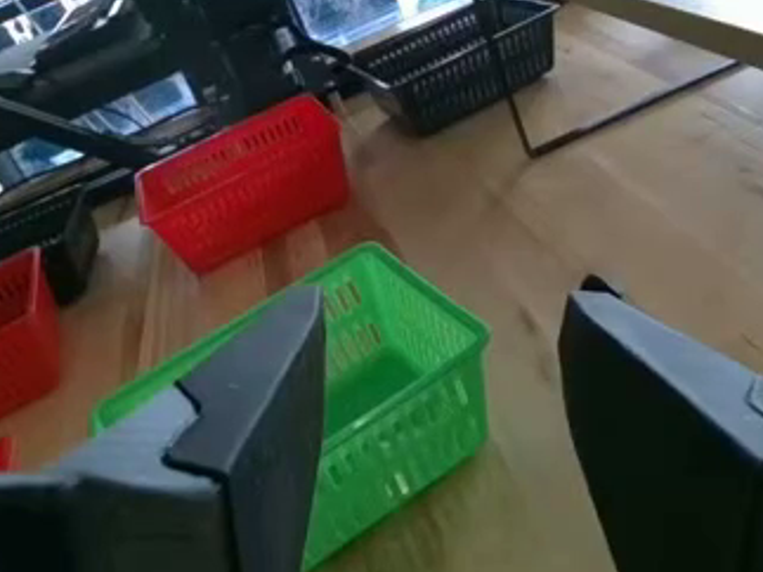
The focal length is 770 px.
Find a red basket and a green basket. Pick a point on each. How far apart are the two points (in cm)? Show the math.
Red basket: pixel (253, 180), depth ≈ 53.7 cm
Green basket: pixel (405, 398), depth ≈ 28.3 cm
Offset in the image plane ≈ 12.6 cm
Depth offset = 53.7 − 28.3 = 25.4 cm
Distance = √(offset in the image plane² + depth offset²) = √(12.6² + 25.4²) = 28.4 cm
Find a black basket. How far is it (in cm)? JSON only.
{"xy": [442, 88], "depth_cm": 60.8}
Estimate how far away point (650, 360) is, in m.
0.080
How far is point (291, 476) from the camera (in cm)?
7.9
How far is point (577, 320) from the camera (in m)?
0.097
